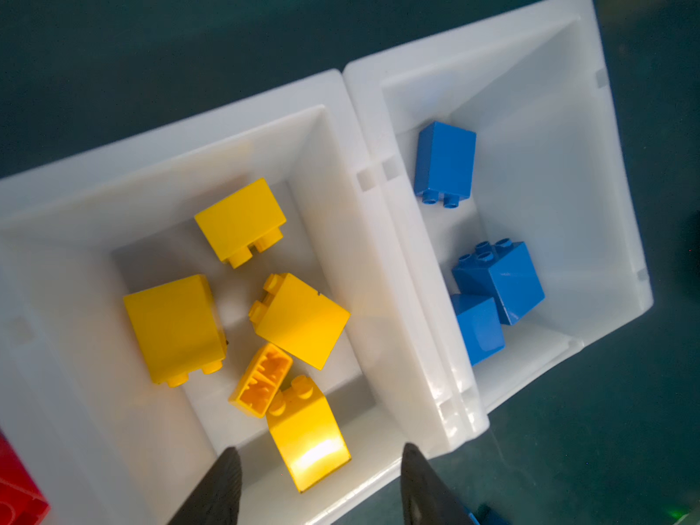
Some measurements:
Point (231,76) or point (424,343), which one's closer?
A: point (231,76)
B: point (424,343)
B
Quick one: depth of the yellow brick at (308,436)?
A: 6 in
B: 8 in
C: 11 in
D: 4 in
A
Find the depth of point (76,465).
A: 6 in
B: 3 in
B
How distant is point (231,76) from the yellow brick at (308,436)?
A: 7 in
B: 12 in
A
